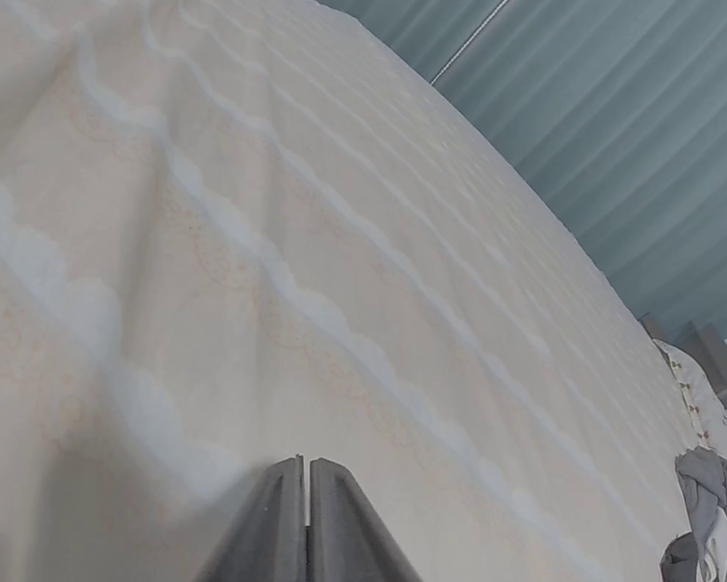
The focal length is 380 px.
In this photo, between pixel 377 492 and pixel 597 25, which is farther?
pixel 597 25

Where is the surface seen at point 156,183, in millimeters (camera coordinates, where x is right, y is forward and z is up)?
(-76, 124, 40)

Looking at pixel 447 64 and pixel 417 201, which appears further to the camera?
pixel 447 64

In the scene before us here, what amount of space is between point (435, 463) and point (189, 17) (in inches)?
13.52

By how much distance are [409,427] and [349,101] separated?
1.030ft

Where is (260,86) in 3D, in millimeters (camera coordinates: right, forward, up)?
(-69, 237, 144)

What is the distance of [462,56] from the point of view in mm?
1150

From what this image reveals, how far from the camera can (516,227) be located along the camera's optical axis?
51.7 centimetres

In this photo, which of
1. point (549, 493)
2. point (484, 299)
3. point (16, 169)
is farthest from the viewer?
point (484, 299)

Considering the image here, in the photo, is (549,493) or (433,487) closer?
(433,487)

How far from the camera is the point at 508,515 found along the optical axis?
15.9cm

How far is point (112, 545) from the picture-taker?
0.204 ft

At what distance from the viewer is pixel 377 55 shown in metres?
0.705

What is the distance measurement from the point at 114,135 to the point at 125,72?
5.8 centimetres

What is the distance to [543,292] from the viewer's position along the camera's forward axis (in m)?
0.405

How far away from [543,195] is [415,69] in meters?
0.638

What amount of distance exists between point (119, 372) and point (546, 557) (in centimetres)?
20.6

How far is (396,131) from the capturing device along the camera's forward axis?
1.270ft

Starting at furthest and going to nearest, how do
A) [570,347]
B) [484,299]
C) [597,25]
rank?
1. [597,25]
2. [570,347]
3. [484,299]

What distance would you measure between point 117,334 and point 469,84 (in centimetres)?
138.3

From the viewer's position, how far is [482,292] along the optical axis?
278 millimetres

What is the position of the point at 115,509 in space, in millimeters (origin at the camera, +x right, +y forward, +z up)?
(-54, 67, -50)

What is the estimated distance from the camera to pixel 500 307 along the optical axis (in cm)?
28.7
